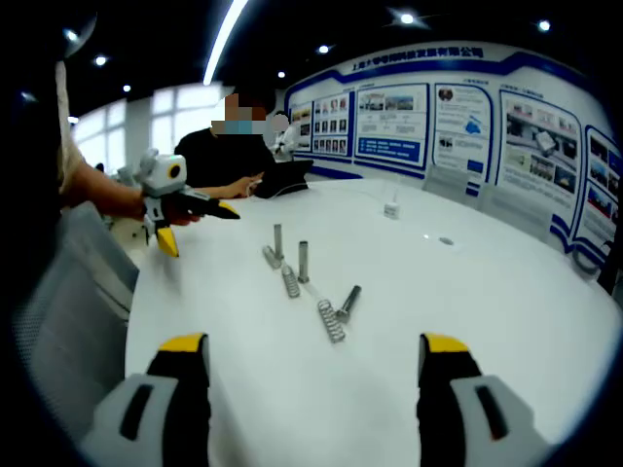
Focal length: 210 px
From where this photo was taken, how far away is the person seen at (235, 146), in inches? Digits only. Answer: 28.0
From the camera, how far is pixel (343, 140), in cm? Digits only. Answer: 294.9
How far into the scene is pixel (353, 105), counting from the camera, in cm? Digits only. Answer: 253.2
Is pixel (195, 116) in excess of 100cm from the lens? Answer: yep
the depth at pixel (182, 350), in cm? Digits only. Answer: 7.9
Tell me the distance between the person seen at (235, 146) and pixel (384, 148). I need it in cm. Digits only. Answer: 221.2
